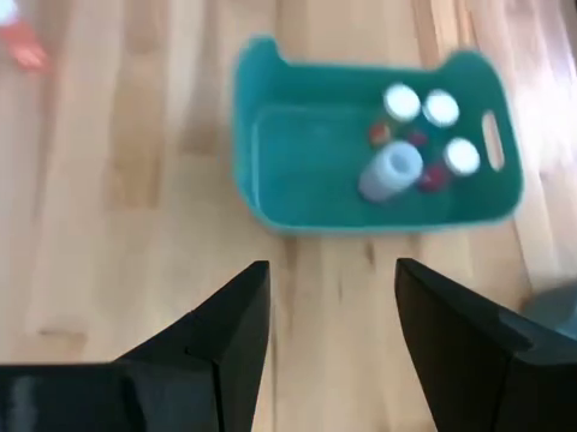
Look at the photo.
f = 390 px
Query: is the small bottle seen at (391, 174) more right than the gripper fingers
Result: Yes
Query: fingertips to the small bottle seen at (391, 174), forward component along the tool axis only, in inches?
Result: Close to 6.9 inches.
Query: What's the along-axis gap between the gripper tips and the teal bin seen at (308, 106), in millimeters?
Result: 260 millimeters ahead.
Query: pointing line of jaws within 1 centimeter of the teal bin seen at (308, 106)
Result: No
